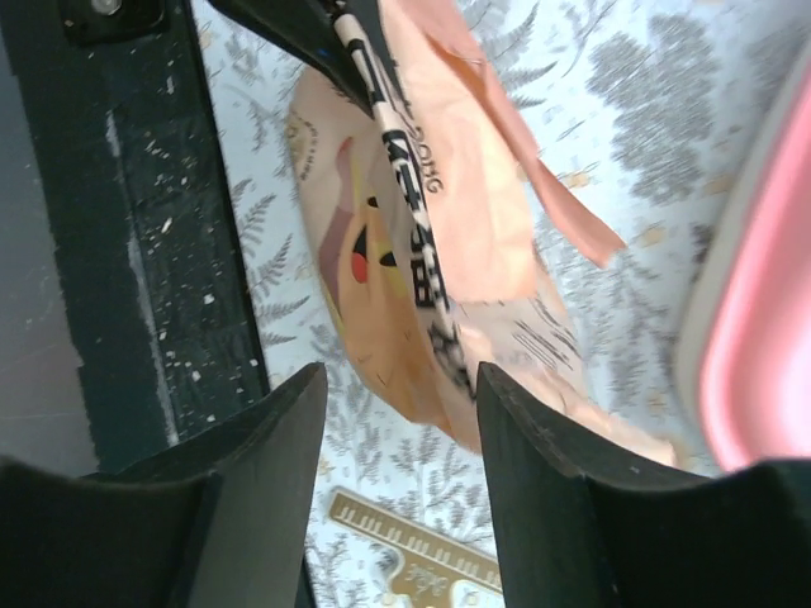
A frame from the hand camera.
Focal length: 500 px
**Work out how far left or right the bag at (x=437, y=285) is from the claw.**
Right: 1.1 centimeters.

